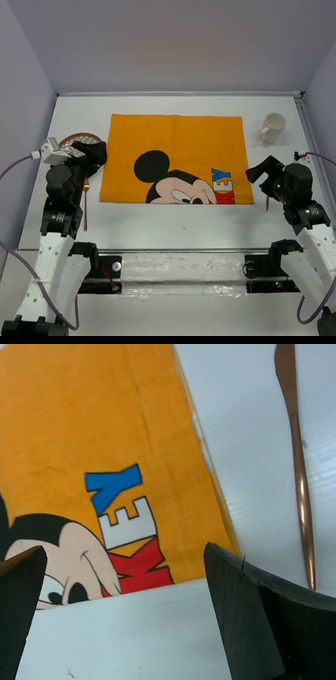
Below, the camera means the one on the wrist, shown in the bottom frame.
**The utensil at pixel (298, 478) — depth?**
0.219 meters

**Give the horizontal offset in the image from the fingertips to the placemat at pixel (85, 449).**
left by 0.054 meters

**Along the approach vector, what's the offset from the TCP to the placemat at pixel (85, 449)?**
0.199 meters

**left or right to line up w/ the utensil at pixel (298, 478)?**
right

